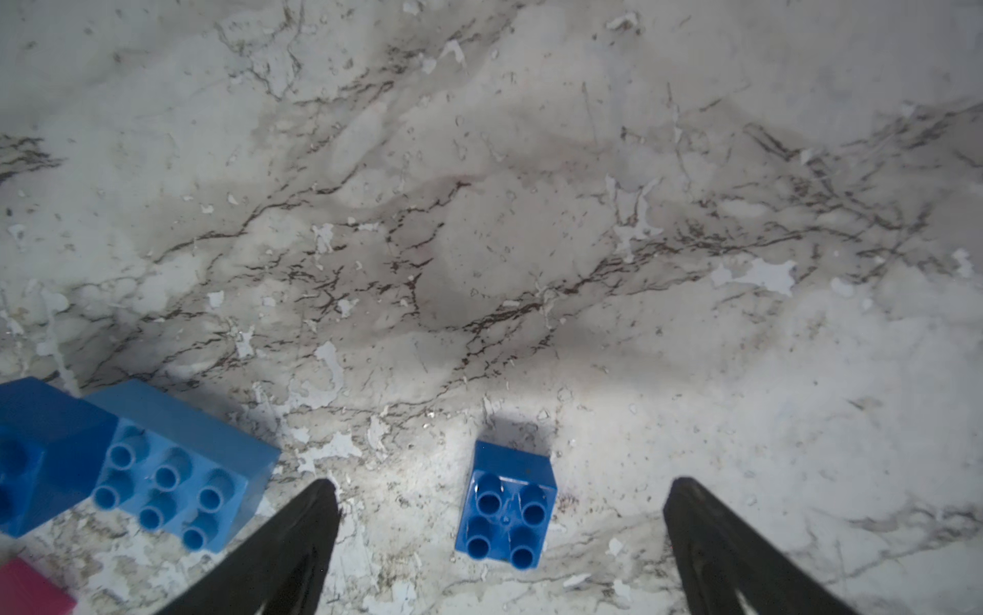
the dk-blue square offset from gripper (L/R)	right 0.4 centimeters
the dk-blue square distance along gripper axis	1.8 centimeters
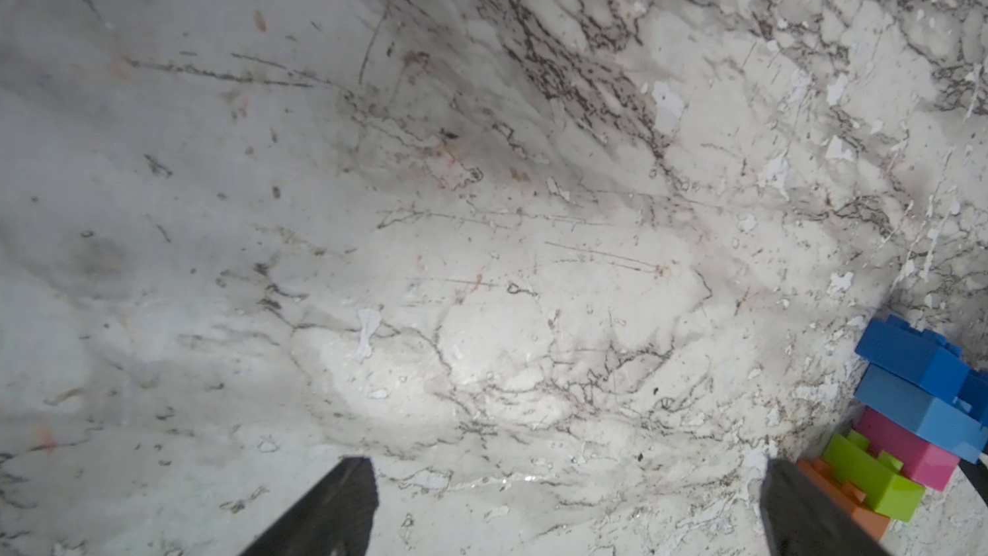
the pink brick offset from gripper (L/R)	right 17.0 centimeters
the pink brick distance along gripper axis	8.3 centimeters
